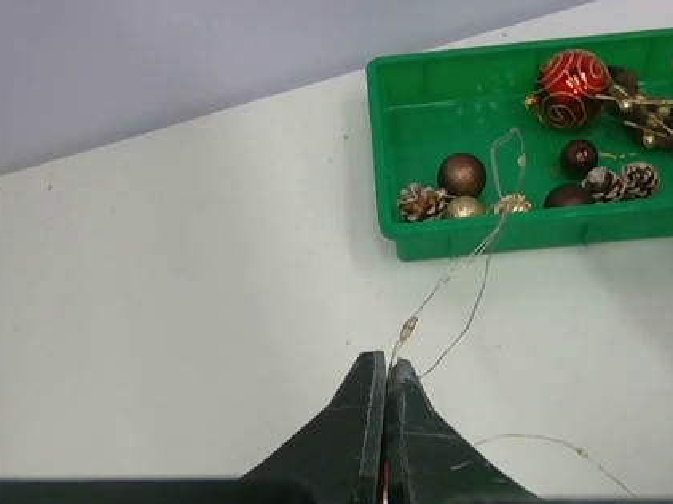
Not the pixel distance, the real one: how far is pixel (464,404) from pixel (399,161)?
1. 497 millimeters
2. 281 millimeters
2. 281 millimeters
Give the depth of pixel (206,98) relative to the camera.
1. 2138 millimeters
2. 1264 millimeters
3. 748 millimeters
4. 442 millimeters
3. 748 millimeters
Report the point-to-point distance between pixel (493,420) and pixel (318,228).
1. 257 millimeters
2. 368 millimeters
1. 257 millimeters
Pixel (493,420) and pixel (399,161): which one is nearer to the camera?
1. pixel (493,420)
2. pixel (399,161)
1. pixel (493,420)
